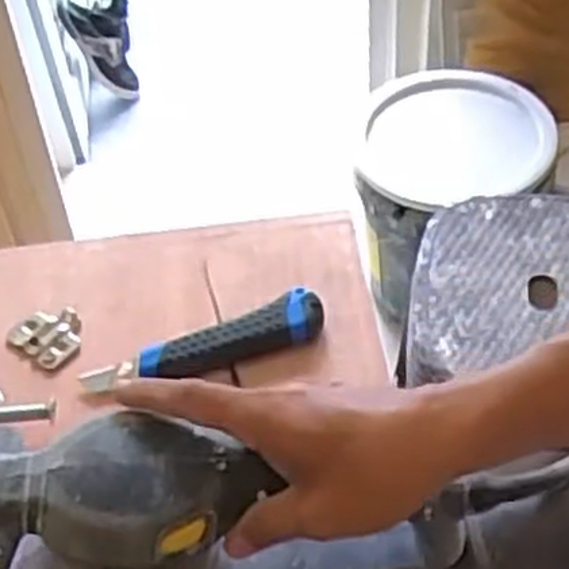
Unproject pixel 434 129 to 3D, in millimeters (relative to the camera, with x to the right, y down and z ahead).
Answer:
(235, -242, 1560)

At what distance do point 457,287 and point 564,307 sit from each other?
0.120 metres

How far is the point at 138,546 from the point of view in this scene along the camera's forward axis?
0.436m

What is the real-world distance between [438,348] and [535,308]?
123 mm

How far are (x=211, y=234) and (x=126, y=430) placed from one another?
1.036ft

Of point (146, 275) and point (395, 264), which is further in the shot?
point (395, 264)

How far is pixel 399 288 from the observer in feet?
5.237

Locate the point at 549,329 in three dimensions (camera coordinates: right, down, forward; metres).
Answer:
(0.293, 0.050, 1.093)

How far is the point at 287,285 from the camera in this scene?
28.78 inches

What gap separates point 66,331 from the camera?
70.1 cm

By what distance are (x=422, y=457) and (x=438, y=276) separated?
0.744 metres

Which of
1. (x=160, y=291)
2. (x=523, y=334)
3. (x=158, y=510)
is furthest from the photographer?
(x=523, y=334)

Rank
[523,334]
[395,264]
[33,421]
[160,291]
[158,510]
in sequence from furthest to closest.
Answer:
1. [395,264]
2. [523,334]
3. [160,291]
4. [33,421]
5. [158,510]

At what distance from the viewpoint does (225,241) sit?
75.2cm

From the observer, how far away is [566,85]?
64.64 inches

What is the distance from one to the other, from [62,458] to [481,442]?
0.189 m

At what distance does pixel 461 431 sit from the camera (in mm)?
404

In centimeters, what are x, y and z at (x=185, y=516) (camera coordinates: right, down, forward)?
(-4.4, 10.4, 43.6)

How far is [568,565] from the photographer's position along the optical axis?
0.503 metres

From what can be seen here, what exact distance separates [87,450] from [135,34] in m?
2.231

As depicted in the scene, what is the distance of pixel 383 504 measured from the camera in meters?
0.414

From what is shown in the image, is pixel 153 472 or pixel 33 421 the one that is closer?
pixel 153 472
